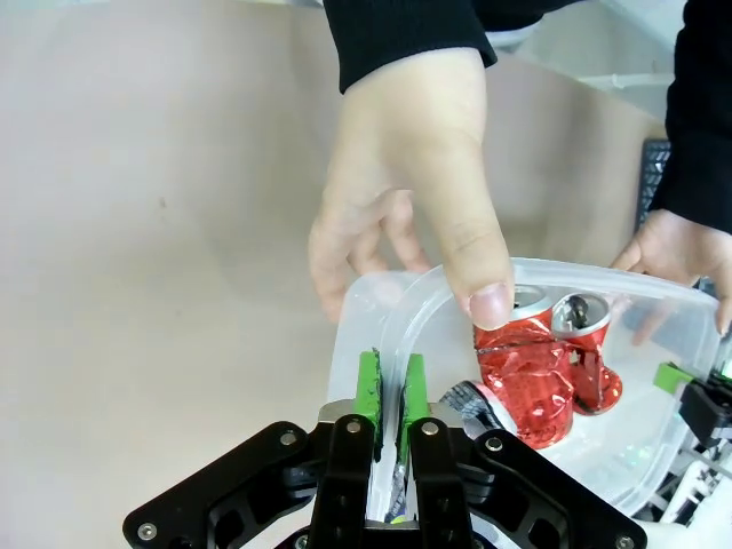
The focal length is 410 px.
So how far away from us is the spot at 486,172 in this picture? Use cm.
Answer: The depth is 39 cm.
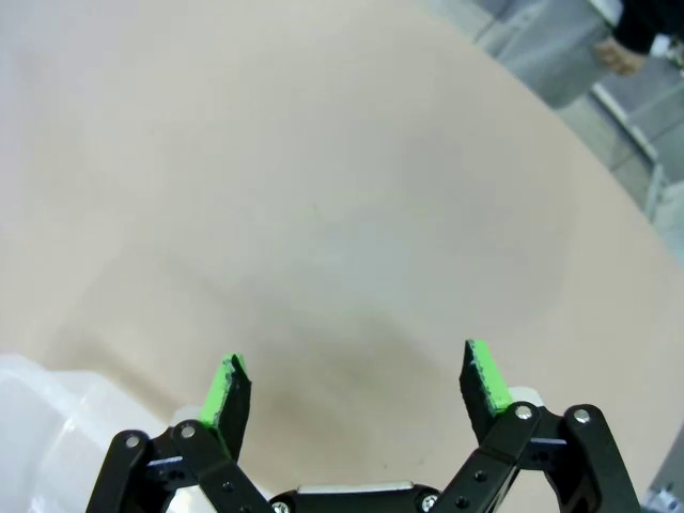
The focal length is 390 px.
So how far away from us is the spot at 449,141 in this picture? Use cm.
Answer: The depth is 27 cm.
